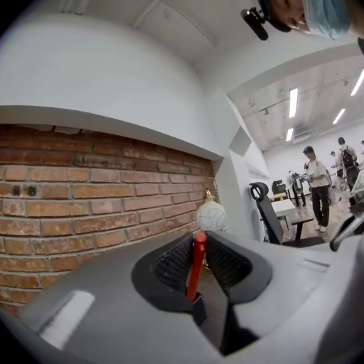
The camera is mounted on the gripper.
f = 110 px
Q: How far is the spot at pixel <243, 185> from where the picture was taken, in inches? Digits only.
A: 31.6
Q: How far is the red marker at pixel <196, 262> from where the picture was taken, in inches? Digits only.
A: 3.9
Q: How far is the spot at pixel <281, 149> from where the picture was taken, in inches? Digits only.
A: 139.3
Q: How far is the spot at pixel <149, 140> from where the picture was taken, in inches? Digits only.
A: 18.8
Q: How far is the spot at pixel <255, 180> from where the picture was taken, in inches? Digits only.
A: 85.7
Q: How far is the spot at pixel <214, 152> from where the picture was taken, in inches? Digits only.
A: 28.5
